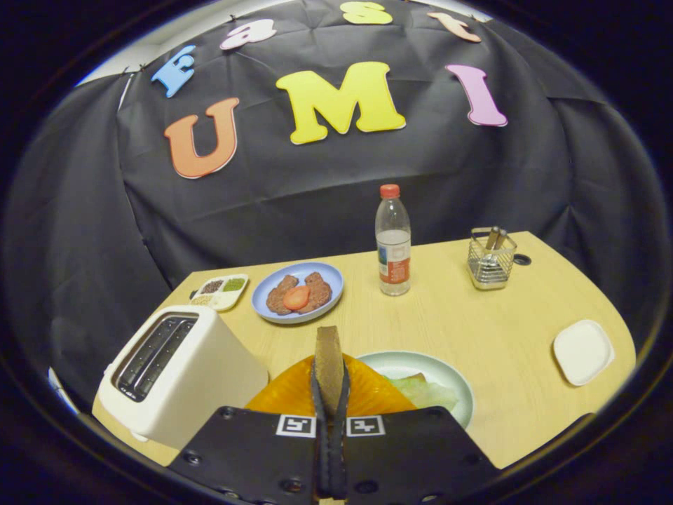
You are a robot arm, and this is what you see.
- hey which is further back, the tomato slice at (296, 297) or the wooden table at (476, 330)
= tomato slice
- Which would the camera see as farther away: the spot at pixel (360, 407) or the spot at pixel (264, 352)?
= spot at pixel (264, 352)
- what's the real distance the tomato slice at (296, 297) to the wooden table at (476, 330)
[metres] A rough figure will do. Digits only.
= 0.35
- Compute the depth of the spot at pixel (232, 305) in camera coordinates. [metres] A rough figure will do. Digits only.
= 0.48
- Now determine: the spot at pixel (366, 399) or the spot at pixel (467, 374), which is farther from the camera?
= spot at pixel (467, 374)
